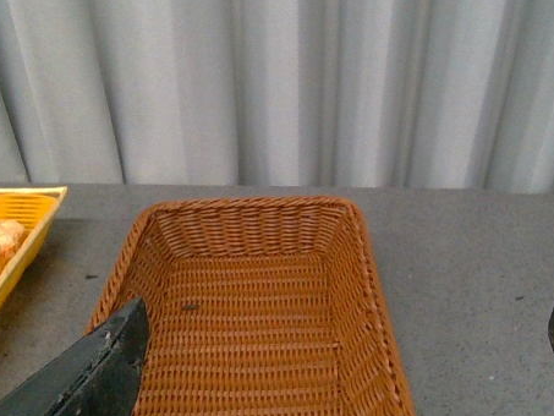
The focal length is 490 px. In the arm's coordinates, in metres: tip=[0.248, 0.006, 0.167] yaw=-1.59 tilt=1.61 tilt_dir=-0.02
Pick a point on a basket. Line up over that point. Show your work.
Basket: at (374, 305)
Where the gripper would land: below the picture
Gap right in the picture ≈ 0.050 m
Gap up in the picture ≈ 0.239 m
Picture right, in the arm's axes = (cos(yaw), sin(yaw)) = (cos(-1.59), sin(-1.59)) = (-0.019, -1.000)
Picture up, in the arm's axes = (-sin(yaw), cos(yaw)) = (1.000, -0.019)
Move = gap right × picture right + gap up × picture up = 0.050 × (-0.019, -1.000) + 0.239 × (1.000, -0.019) = (0.238, -0.055) m
Target = tip + move = (0.248, 0.006) + (0.238, -0.055) = (0.486, -0.049) m
Length of the move = √(0.238² + (-0.055)²) = 0.244 m
Lined up before the move (within 0.02 m)? 0.244 ≥ 0.02, so no
